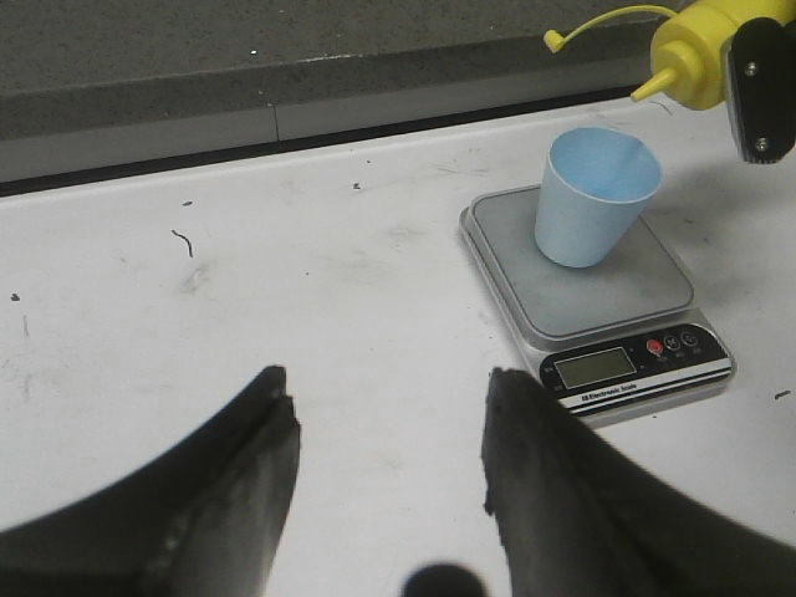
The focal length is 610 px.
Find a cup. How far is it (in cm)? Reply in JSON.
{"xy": [601, 179], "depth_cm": 45.0}
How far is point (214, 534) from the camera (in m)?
0.075
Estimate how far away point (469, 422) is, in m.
0.415
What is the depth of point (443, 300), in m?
0.478
